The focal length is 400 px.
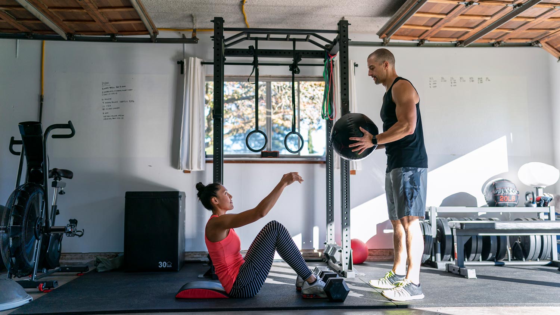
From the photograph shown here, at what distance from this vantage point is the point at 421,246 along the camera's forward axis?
111 inches

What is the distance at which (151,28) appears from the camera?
436 cm

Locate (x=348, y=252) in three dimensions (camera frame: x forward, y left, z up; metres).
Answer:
(3.71, -0.63, -0.89)

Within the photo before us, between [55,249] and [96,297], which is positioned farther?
[55,249]

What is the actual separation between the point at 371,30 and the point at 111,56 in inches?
125

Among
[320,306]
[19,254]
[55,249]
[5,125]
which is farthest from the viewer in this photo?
[5,125]

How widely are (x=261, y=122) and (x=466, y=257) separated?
2749mm

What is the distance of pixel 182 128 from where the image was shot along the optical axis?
458 centimetres

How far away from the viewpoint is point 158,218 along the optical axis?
412 centimetres

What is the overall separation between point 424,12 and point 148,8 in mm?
2871

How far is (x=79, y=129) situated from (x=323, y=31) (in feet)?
9.85

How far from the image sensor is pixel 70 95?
4.68 m

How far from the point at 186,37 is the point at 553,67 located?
4580 mm

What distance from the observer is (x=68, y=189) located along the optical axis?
4.58 metres

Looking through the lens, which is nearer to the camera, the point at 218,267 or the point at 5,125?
the point at 218,267

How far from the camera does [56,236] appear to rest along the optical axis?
12.6 feet

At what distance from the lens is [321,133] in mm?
4914

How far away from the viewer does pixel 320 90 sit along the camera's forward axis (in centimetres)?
498

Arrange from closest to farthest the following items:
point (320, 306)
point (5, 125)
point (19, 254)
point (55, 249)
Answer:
point (320, 306)
point (19, 254)
point (55, 249)
point (5, 125)

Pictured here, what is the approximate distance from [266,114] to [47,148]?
2592 mm

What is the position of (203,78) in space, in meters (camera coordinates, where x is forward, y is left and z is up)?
(4.74, 0.91, 0.94)

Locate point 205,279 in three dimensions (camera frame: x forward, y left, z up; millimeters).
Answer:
(3660, 686, -1118)

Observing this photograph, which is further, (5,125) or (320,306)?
(5,125)
